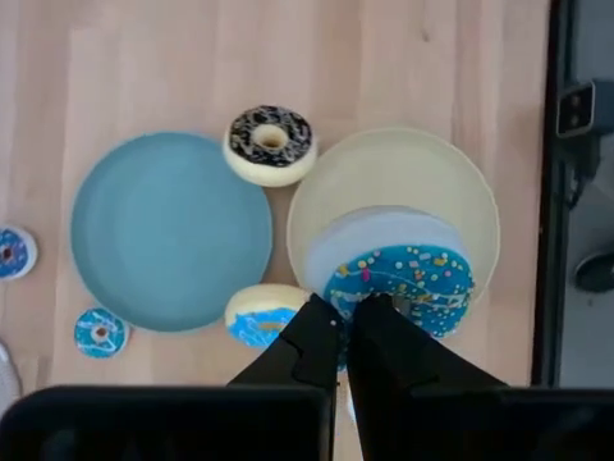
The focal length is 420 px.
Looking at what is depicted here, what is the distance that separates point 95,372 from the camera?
39.0 centimetres

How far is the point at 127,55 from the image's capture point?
39.5 cm

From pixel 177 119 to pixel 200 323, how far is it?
0.639 feet

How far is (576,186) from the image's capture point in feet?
1.33

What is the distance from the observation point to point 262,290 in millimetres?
337

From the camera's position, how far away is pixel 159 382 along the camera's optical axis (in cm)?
39.3

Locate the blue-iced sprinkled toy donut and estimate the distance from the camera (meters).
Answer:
(403, 284), 0.097 meters

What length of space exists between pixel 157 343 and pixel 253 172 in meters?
0.19

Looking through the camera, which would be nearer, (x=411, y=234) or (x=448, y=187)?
(x=411, y=234)

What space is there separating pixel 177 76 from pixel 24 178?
0.574 ft

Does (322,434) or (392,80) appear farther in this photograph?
(392,80)

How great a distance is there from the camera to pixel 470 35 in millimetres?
413

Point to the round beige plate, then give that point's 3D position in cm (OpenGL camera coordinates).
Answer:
(403, 167), at (9.3, 6.1, -39.9)

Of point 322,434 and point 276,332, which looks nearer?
point 322,434

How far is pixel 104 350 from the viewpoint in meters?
0.38

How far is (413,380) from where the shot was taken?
61mm

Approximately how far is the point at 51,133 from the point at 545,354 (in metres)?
0.53

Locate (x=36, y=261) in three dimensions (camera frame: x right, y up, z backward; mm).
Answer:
(-258, -30, -389)

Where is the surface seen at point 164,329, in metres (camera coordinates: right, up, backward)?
(-0.132, -0.092, -0.381)
